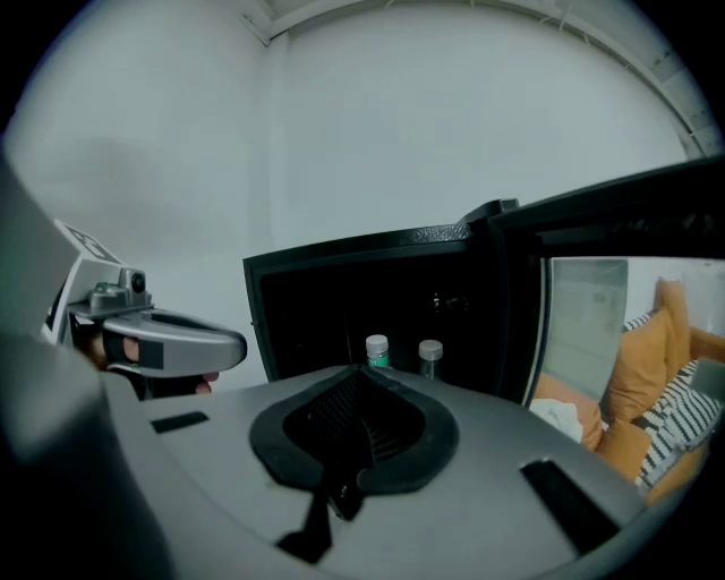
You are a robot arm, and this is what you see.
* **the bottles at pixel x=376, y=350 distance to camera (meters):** 0.29
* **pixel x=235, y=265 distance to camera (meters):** 0.56
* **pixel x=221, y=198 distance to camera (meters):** 0.49
